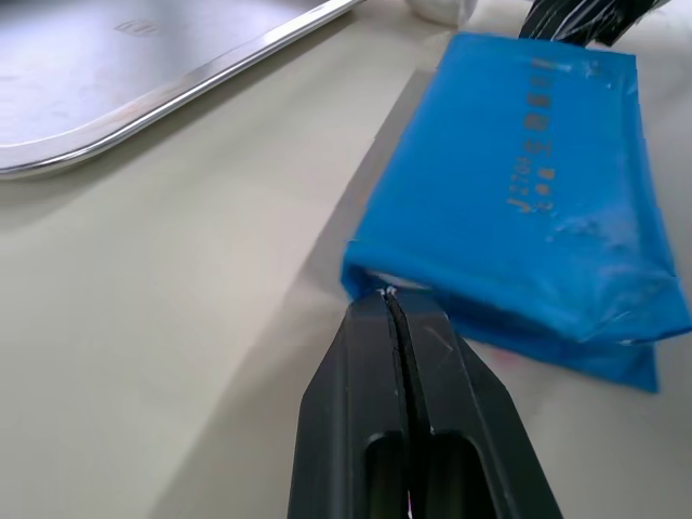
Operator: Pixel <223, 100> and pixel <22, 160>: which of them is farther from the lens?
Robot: pixel <223, 100>
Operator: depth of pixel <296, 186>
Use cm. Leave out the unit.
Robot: 15.2
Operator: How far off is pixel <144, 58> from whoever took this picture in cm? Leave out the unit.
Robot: 21.8
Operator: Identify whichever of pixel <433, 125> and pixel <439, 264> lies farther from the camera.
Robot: pixel <433, 125>
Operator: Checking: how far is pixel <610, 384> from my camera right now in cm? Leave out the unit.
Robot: 11.2
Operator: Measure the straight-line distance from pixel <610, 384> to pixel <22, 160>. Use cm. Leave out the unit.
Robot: 17.9
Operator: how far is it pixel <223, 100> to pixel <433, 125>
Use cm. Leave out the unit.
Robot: 9.9
